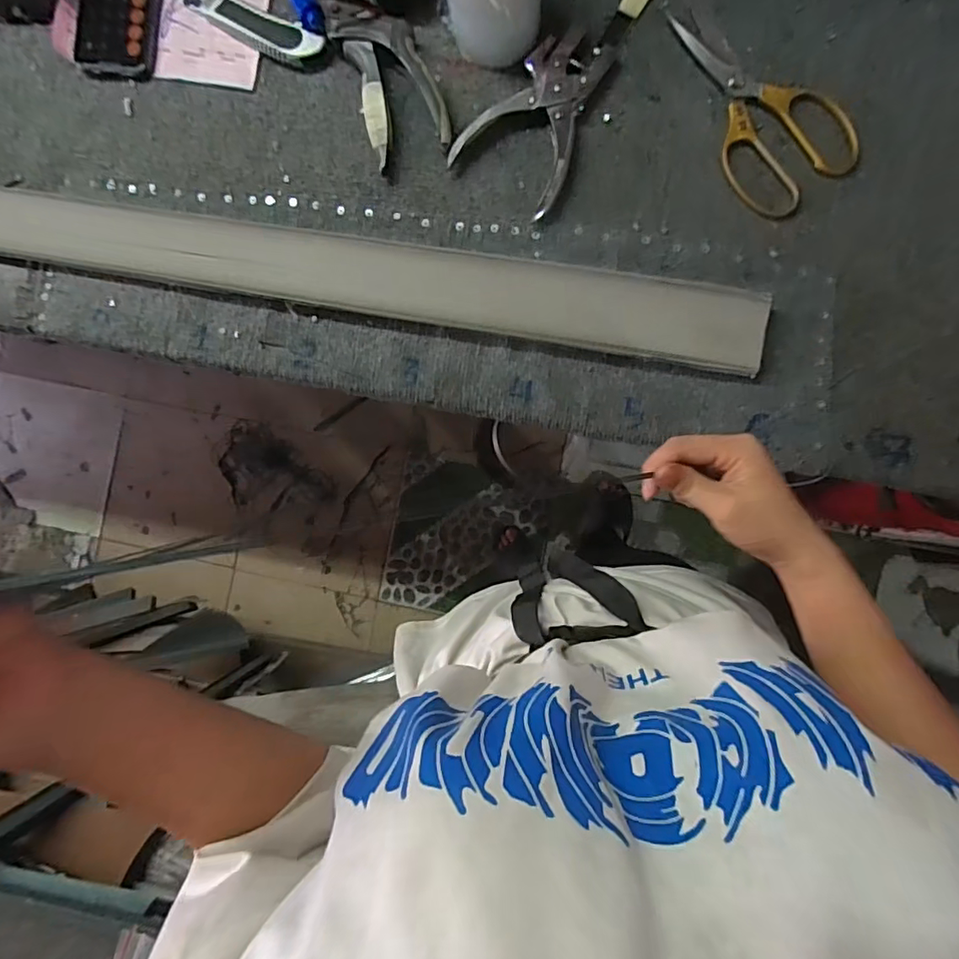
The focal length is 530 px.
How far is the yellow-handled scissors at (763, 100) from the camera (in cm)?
44.3
